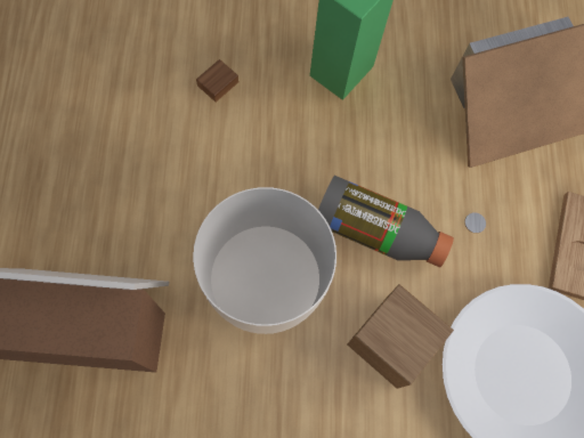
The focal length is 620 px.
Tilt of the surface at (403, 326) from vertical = 90 degrees
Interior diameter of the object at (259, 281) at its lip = 10.9 cm
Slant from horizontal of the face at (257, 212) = 85 degrees
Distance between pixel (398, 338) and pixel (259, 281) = 13.7 cm
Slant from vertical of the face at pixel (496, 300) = 57 degrees
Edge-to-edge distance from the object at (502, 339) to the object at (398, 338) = 0.4 cm
